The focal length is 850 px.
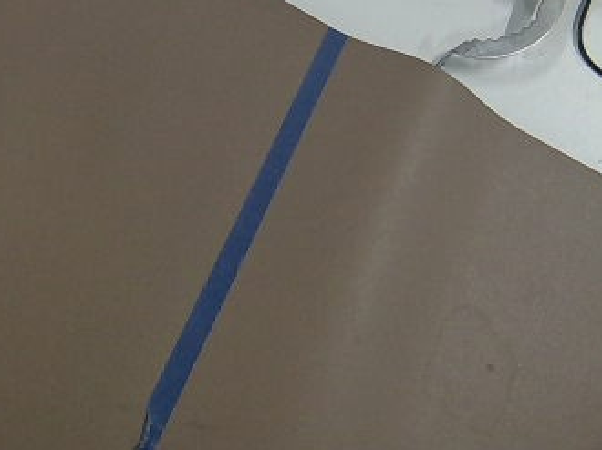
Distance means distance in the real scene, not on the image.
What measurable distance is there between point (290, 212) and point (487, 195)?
0.319 ft

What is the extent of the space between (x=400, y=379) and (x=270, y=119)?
125 mm

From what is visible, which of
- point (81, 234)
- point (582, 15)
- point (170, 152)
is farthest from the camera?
point (582, 15)

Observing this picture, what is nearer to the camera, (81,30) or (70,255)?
(70,255)

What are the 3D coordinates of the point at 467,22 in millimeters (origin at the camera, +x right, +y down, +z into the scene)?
(110, -134, 568)

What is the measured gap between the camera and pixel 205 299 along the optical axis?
0.346m

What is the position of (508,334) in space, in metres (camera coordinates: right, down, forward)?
(0.090, 0.047, 0.387)

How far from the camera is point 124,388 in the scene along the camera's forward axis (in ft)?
1.067

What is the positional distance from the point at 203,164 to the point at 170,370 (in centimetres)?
8.9

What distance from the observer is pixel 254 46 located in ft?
1.275

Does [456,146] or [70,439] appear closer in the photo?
[70,439]

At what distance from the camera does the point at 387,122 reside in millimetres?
398

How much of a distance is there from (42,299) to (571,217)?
9.71 inches

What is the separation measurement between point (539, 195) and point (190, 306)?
17.8 cm

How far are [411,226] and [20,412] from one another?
0.184 metres

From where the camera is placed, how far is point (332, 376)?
0.354m

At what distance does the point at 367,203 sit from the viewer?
1.257ft

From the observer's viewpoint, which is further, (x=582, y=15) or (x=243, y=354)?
(x=582, y=15)

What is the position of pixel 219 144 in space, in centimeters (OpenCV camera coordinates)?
(-3.5, -3.5, 36.8)

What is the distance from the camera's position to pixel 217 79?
37.8 centimetres

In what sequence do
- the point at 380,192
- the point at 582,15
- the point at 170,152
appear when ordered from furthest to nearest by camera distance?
the point at 582,15
the point at 380,192
the point at 170,152

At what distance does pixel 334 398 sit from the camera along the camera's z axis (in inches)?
13.85

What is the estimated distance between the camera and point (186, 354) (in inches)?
13.27
